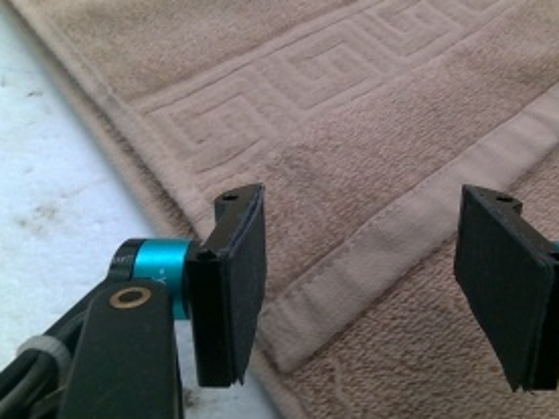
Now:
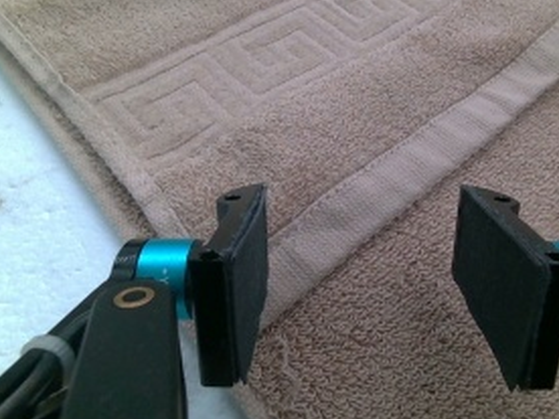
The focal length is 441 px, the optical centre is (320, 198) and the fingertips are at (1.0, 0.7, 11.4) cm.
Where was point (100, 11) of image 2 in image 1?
[146, 21]
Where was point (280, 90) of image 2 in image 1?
[326, 106]
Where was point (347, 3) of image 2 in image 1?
[390, 15]
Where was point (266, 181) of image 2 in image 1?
[316, 200]
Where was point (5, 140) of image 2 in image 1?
[55, 149]
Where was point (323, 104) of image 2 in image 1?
[371, 122]
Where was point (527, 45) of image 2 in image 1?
out of view
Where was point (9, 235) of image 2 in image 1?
[61, 246]
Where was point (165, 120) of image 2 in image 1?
[212, 134]
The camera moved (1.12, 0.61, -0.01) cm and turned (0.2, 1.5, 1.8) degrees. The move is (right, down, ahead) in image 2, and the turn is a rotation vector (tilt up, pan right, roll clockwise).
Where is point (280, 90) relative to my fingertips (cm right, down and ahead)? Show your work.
Same point in image 1: (326, 106)
Lens distortion: small
Without the rotation = (326, 106) rotated by (-0.2, -1.5, -1.8) degrees = (312, 108)
Disparity in x = 312 - 280 = 32 px
Pixels from centre = 312 - 320 = -8 px
Depth = (focal length · move right - pixels from centre · move ahead) / disparity = (441 · 1.12 - (-8) · (-0.01)) / 32 = (493.92 - 0.08) / 32 = 493.84 / 32 = 15.4 cm
Right of the camera = (x - centre x) · depth / focal length = (280 - 320) · 15.4 / 441 = -1.4 cm
Down from the camera = (y - centre y) · depth / focal length = (90 - 198) · 15.4 / 441 = -3.8 cm
Offset = (right, down, depth) - fingertips = (-1.4, -3.8, 15.4) - (1.0, 0.7, 11.4) = (-2.4, -4.5, 4.0) cm
Between the fingers? no
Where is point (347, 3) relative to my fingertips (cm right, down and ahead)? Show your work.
Same point in image 1: (390, 15)
Lens distortion: small
Without the rotation = (390, 15) rotated by (-0.2, -1.5, -1.8) degrees = (372, 16)
Disparity in x = 372 - 347 = 25 px
Pixels from centre = 372 - 320 = 52 px
Depth = (focal length · move right - pixels from centre · move ahead) / disparity = (441 · 1.12 - 52 · (-0.01)) / 25 = (493.92 - (-0.52)) / 25 = 494.44 / 25 = 19.8 cm
Right of the camera = (x - centre x) · depth / focal length = (347 - 320) · 19.8 / 441 = 1.2 cm
Down from the camera = (y - centre y) · depth / focal length = (3 - 198) · 19.8 / 441 = -8.8 cm
Offset = (right, down, depth) - fingertips = (1.2, -8.8, 19.8) - (1.0, 0.7, 11.4) = (0.2, -9.5, 8.4) cm
Between the fingers? no
